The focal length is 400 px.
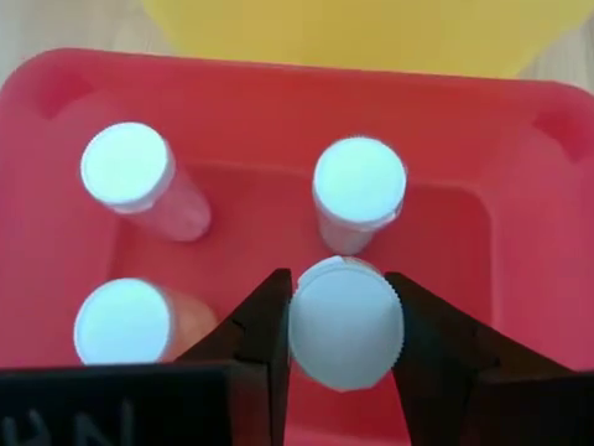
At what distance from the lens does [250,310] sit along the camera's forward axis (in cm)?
8.1

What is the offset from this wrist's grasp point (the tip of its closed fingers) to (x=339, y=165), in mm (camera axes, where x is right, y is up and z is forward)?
(0, 37, 7)

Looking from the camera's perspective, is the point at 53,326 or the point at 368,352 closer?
the point at 368,352

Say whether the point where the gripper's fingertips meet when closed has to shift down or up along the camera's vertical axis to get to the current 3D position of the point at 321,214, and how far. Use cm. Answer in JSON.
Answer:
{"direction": "up", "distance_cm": 2.3}

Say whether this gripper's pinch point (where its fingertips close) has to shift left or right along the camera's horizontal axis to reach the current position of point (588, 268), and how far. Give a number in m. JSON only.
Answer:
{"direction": "right", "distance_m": 0.072}

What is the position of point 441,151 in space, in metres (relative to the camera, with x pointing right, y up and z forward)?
(0.057, 0.028, 0.157)

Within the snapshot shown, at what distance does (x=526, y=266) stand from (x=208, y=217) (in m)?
0.130

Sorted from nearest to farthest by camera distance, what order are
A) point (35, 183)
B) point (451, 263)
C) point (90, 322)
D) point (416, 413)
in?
point (416, 413) < point (90, 322) < point (35, 183) < point (451, 263)

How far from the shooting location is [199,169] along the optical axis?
187 mm

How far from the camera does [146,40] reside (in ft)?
0.688

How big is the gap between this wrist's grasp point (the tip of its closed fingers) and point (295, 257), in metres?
0.067

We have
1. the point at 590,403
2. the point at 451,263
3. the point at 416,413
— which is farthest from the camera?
the point at 451,263

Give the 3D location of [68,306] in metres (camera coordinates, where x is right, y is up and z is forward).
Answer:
(-0.086, -0.032, 0.152)

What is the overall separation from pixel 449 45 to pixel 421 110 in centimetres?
4.8

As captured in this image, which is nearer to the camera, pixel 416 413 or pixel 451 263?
pixel 416 413

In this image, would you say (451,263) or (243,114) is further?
(451,263)

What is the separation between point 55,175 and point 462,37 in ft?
0.523

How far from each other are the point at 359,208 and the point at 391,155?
0.019 meters

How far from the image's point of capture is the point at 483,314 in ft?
0.539

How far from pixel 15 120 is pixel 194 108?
5.5 cm

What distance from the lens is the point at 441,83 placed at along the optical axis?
0.120 meters

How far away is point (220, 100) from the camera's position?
5.51 inches

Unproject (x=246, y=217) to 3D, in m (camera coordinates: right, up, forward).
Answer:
(-0.022, 0.002, 0.180)

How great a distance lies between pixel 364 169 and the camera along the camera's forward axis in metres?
0.116

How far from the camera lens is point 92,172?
12.1cm

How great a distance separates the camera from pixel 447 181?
17.7cm

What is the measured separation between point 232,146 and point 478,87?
0.099m
